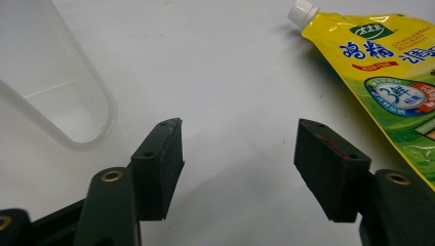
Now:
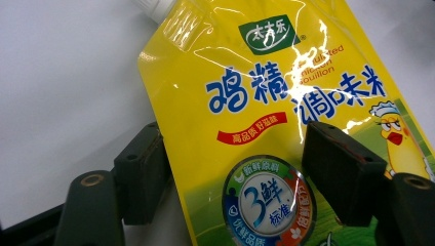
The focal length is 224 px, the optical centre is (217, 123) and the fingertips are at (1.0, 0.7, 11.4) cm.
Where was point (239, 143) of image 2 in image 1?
[367, 70]
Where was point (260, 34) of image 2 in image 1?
[364, 31]
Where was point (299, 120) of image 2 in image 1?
[408, 63]
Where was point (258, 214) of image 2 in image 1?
[393, 99]
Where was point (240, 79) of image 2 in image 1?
[358, 47]
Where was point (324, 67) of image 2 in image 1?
[419, 38]
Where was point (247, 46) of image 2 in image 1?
[358, 36]
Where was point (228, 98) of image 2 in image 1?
[353, 53]
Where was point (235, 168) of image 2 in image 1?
[368, 79]
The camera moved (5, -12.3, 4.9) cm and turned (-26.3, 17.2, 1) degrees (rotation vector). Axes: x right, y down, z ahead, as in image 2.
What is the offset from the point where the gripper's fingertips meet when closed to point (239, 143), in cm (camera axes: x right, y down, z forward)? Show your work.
Same point in image 1: (367, 70)
Lens distortion: small
Without the rotation = (367, 70) rotated by (26.3, -17.2, -1) degrees = (304, -45)
Shift in y = -45 - 143 = -188 px
Pixels from centre = -45 - 123 = -168 px
Depth = (focal length * move down - pixels from centre * move ahead) / shift = (224 * (-12.3) - (-168) * 4.9) / (-188) = (-2755.2 - (-823.2)) / (-188) = -1932 / (-188) = 10.3 cm
Right of the camera = (x - centre x) * depth / focal length = (239 - 217) * 10.3 / 224 = 1.0 cm
Down from the camera = (y - centre y) * depth / focal length = (143 - 123) * 10.3 / 224 = 0.9 cm
From the fingertips = (right, down, depth) - fingertips = (1.0, 0.9, 10.3) - (1.0, 0.7, 11.4) = (0.0, 0.2, -1.1) cm
Between the fingers? yes
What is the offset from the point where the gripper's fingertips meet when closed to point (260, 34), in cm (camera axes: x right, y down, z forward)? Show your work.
Same point in image 1: (364, 31)
Lens distortion: small
Without the rotation = (364, 31) rotated by (26.3, -17.2, -1) degrees = (311, -101)
Shift in y = -101 - 34 = -135 px
Pixels from centre = -101 - 123 = -224 px
Depth = (focal length * move down - pixels from centre * move ahead) / shift = (224 * (-12.3) - (-224) * 4.9) / (-135) = (-2755.2 - (-1097.6)) / (-135) = -1657.6 / (-135) = 12.3 cm
Right of the camera = (x - centre x) * depth / focal length = (260 - 217) * 12.3 / 224 = 2.4 cm
Down from the camera = (y - centre y) * depth / focal length = (34 - 123) * 12.3 / 224 = -4.9 cm
From the fingertips = (right, down, depth) - fingertips = (2.4, -4.9, 12.3) - (1.0, 0.7, 11.4) = (1.4, -5.6, 0.9) cm
Between the fingers? no
